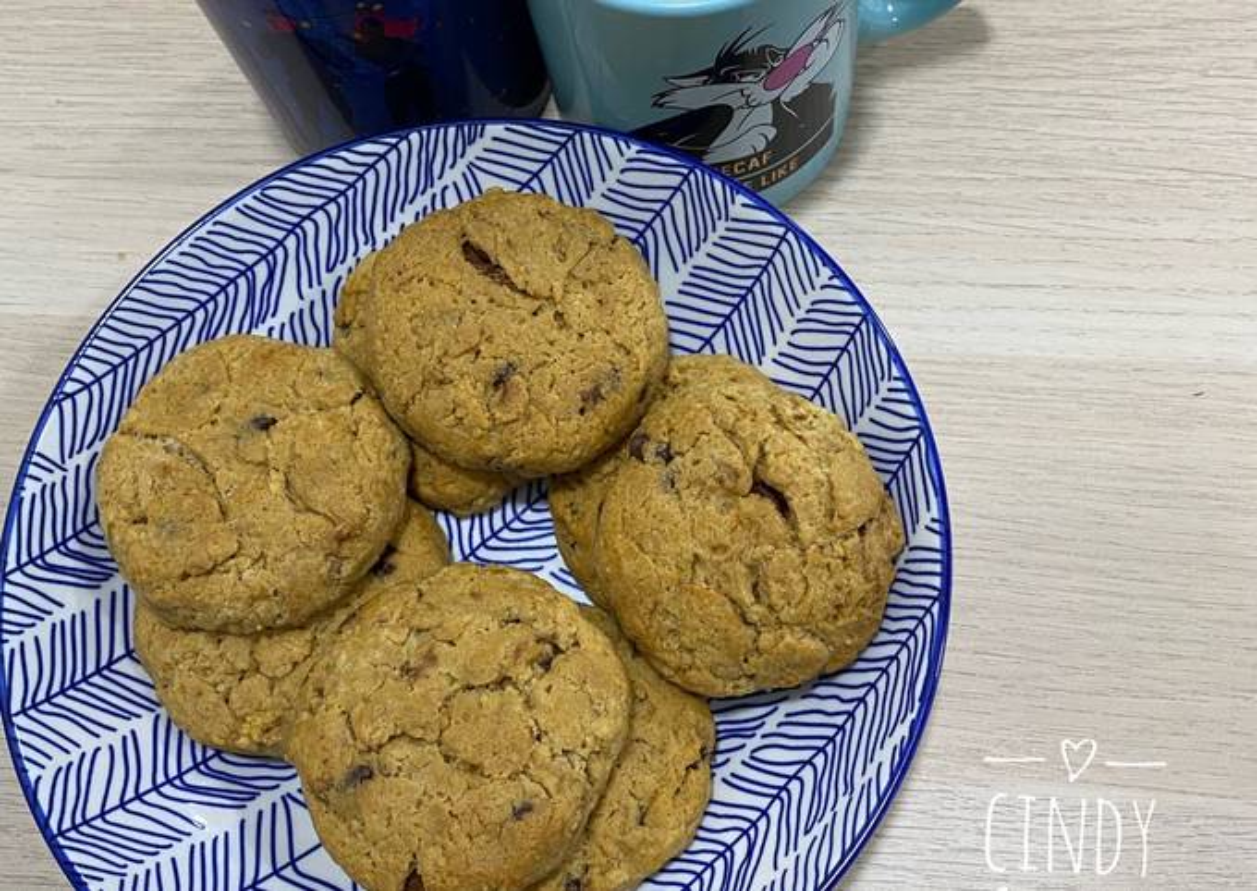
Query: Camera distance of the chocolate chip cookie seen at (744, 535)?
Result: 42.6 centimetres
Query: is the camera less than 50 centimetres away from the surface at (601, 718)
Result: yes
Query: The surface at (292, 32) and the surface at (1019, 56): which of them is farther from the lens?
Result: the surface at (1019, 56)
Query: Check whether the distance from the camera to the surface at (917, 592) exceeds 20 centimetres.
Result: yes
